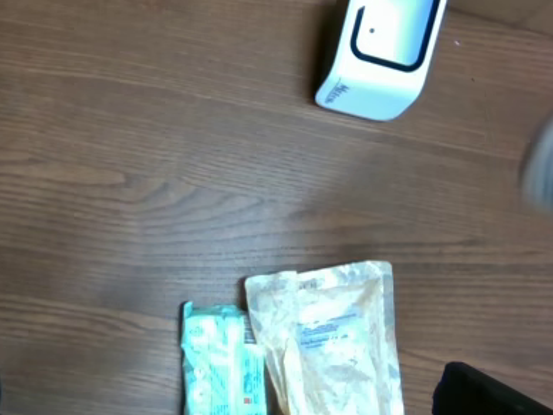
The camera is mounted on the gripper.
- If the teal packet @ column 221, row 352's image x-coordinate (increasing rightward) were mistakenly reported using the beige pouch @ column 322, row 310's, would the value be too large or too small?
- Too large
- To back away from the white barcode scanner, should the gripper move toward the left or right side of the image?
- Left
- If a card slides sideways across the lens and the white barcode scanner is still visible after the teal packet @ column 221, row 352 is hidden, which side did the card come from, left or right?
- Left
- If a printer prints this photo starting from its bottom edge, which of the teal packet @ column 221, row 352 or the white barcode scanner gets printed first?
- The teal packet
